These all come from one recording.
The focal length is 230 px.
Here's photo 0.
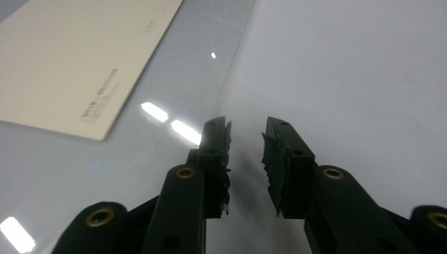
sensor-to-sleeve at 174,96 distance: 14.9 centimetres
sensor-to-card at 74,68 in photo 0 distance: 16.2 centimetres
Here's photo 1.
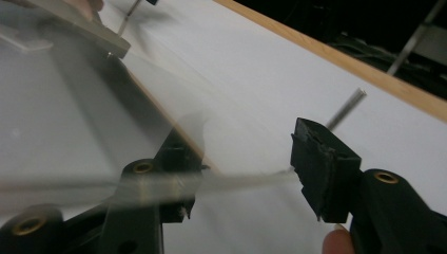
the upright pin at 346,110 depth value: 24.2 centimetres
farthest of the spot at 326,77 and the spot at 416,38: The spot at 416,38
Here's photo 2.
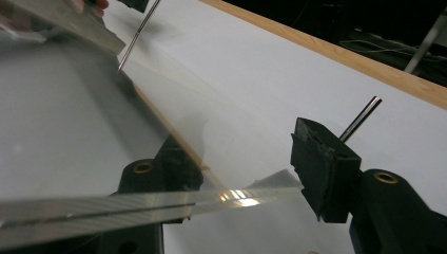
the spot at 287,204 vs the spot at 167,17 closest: The spot at 287,204
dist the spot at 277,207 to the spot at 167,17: 39.1 centimetres
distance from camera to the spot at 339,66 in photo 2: 29.8 centimetres
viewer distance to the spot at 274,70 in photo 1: 28.6 centimetres
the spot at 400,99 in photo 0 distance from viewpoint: 14.4 centimetres
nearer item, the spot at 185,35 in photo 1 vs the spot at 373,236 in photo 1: The spot at 373,236 in photo 1
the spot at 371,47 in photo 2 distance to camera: 171.1 centimetres
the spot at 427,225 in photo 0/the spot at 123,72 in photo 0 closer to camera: The spot at 427,225 in photo 0
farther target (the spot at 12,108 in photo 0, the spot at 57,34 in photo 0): The spot at 57,34 in photo 0
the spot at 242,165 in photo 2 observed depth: 18.6 centimetres
